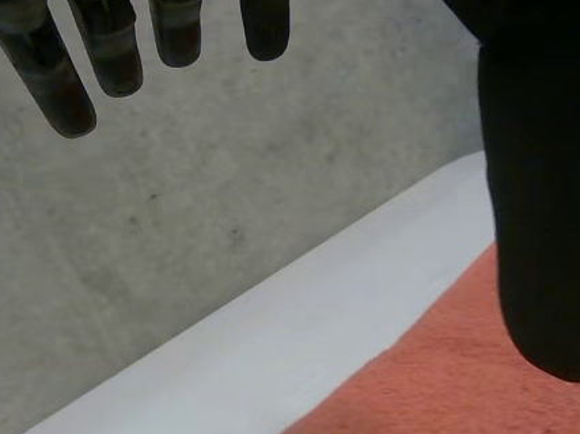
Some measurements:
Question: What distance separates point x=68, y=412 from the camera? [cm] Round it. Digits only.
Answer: 56

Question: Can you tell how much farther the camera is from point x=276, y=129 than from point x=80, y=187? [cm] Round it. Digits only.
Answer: 15

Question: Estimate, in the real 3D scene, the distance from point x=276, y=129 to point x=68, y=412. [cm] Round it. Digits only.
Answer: 46

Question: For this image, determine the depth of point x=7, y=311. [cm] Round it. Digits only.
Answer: 57

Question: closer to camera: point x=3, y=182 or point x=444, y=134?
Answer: point x=3, y=182

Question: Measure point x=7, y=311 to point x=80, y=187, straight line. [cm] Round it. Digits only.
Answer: 16

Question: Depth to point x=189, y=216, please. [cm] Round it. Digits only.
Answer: 69

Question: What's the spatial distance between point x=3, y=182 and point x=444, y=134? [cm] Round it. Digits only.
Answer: 70

